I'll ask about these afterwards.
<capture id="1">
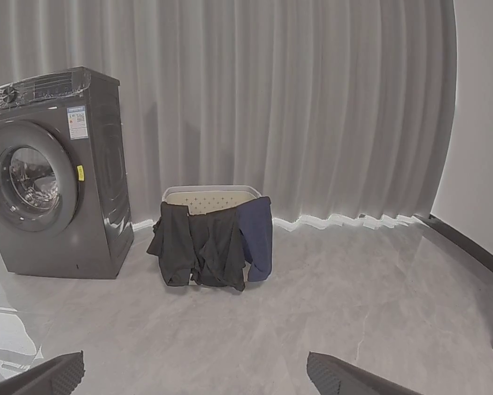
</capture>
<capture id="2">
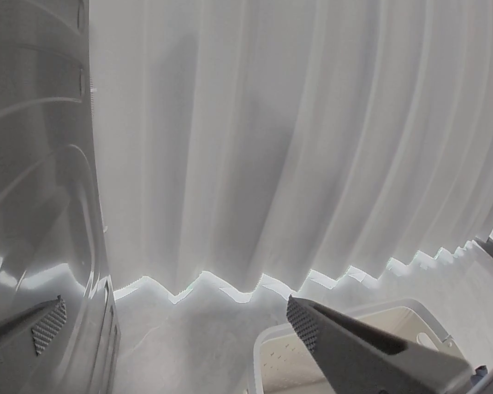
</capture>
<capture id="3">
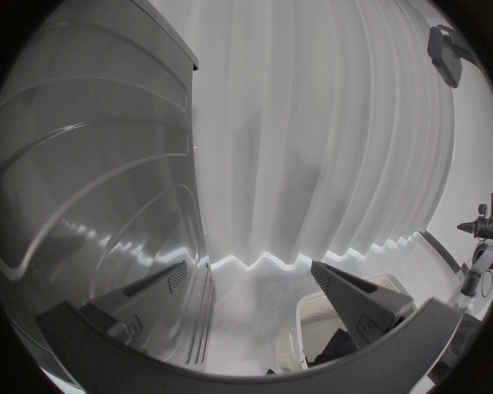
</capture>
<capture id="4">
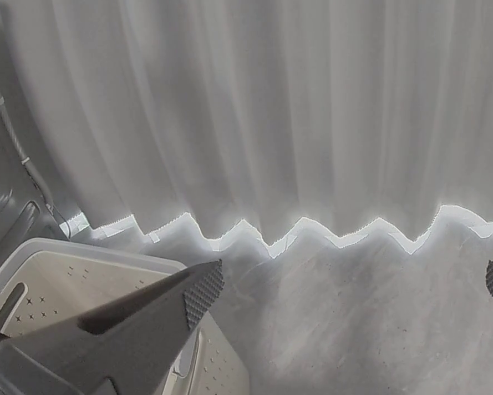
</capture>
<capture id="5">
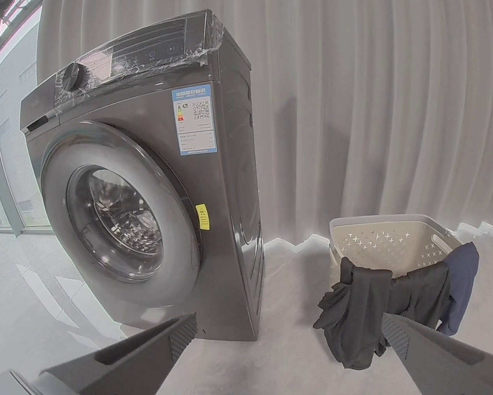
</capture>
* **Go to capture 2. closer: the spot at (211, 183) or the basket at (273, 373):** The basket at (273, 373).
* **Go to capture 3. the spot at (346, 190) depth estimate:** 48.9 centimetres.
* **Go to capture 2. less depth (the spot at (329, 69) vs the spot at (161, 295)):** The spot at (329, 69).
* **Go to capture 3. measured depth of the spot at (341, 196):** 51.0 centimetres.
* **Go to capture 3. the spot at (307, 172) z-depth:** 47.0 centimetres.
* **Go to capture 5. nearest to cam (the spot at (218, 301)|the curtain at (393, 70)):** The spot at (218, 301).
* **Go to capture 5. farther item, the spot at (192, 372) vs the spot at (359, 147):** The spot at (359, 147).
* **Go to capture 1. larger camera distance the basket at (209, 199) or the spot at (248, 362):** The basket at (209, 199).
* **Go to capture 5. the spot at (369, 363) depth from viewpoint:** 34.6 centimetres.
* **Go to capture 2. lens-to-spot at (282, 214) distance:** 65.9 centimetres.
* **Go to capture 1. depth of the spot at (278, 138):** 140.4 centimetres.
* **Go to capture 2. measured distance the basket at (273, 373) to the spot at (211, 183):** 44.9 centimetres.
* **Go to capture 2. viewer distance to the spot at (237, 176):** 63.8 centimetres.
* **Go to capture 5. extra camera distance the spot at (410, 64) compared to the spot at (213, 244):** 19.6 centimetres.
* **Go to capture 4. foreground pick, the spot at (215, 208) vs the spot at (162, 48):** The spot at (162, 48).
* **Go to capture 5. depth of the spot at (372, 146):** 79.8 centimetres.
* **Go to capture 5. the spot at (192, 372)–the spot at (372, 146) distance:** 111.5 centimetres.
